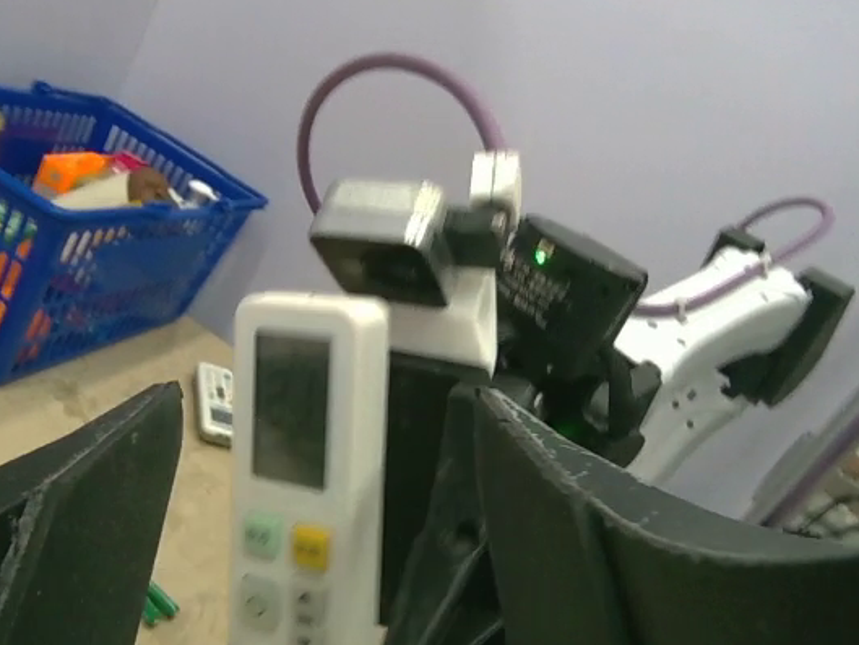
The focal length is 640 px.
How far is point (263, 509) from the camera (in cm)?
15.5
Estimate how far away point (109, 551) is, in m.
0.107
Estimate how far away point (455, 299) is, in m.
0.210
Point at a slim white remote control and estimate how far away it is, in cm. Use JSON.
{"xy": [310, 351], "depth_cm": 14.7}
